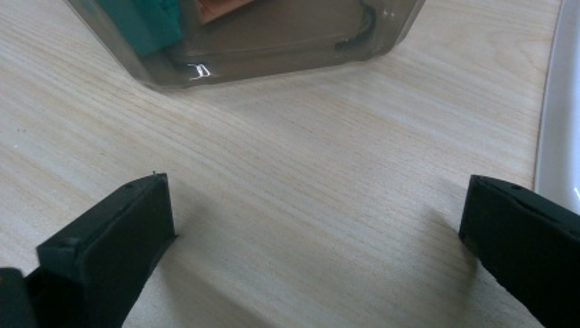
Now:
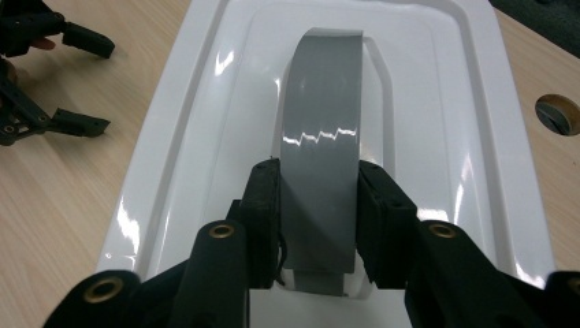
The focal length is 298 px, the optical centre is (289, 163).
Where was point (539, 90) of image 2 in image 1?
out of view
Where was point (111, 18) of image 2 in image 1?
out of view
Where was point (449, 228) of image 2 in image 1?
on the gripper
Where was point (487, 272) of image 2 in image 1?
on the gripper
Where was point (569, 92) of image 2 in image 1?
out of view
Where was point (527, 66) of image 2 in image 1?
out of view
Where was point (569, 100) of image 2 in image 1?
out of view
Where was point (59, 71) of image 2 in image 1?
out of view
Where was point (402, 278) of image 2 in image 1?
on the gripper
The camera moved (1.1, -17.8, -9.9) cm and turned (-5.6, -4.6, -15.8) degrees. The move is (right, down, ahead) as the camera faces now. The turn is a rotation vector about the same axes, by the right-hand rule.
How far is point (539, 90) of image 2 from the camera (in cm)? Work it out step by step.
Same point in image 1: out of view, so can't triangulate
Depth by eye: about 31.1 cm
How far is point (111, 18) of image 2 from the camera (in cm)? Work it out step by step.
Same point in image 1: out of view, so can't triangulate
Depth by eye: about 32.9 cm
